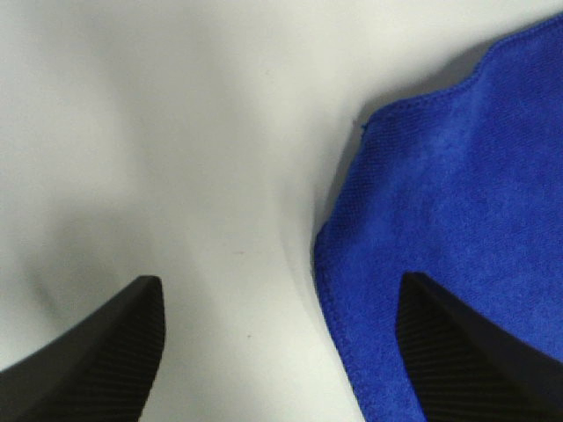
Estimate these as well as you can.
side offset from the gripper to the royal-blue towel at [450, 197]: right: 7 cm
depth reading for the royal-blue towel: 17 cm
